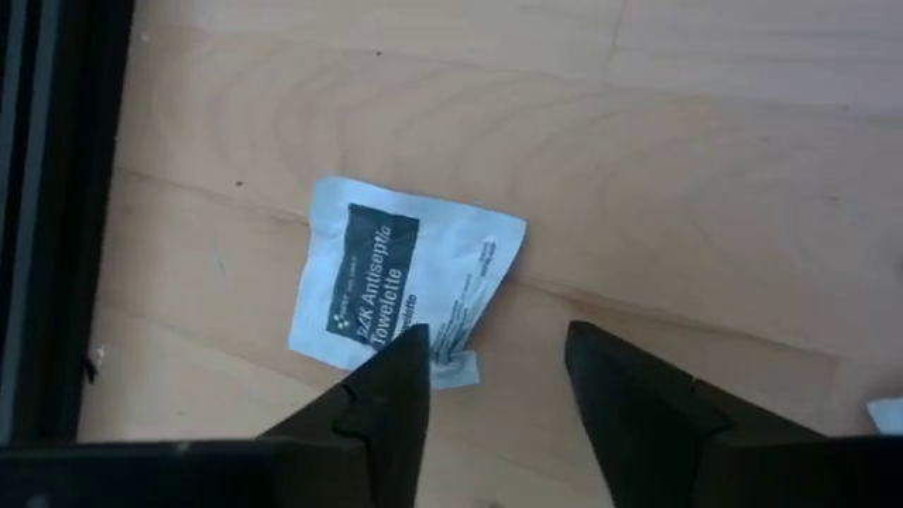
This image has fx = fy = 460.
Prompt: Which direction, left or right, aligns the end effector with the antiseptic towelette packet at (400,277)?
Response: left

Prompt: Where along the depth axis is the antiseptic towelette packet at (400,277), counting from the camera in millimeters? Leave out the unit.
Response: 108

